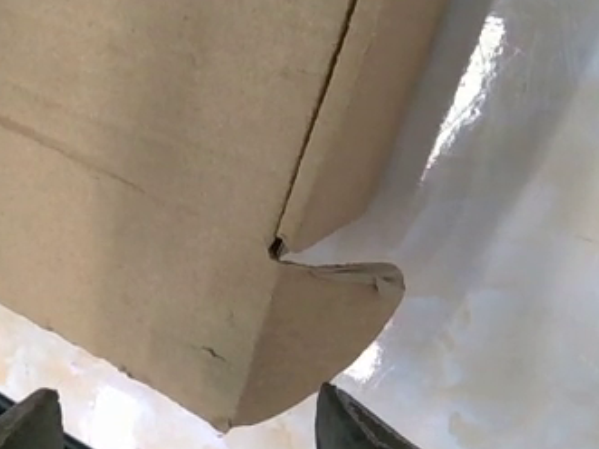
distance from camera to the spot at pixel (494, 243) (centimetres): 18.1
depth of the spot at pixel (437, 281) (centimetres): 18.8
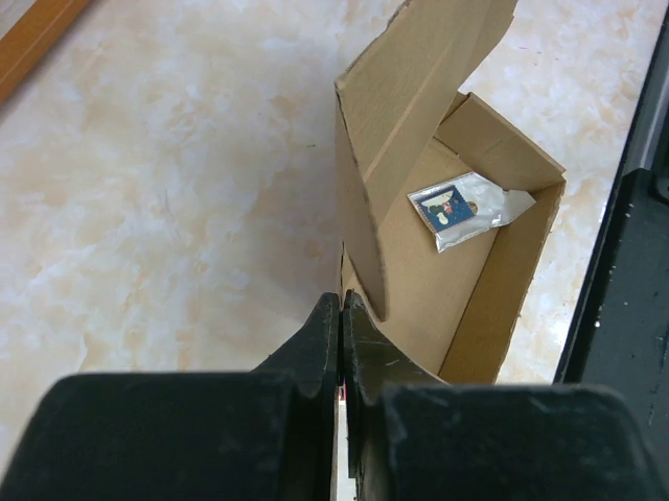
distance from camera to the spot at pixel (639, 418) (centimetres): 31.2
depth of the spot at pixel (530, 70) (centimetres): 35.8
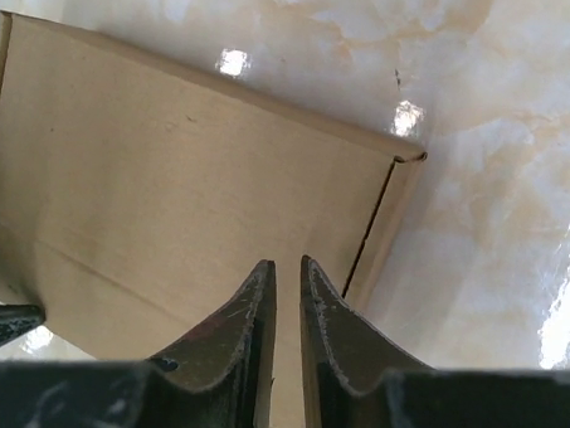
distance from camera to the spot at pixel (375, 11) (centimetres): 20.0
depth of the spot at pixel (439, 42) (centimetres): 19.3
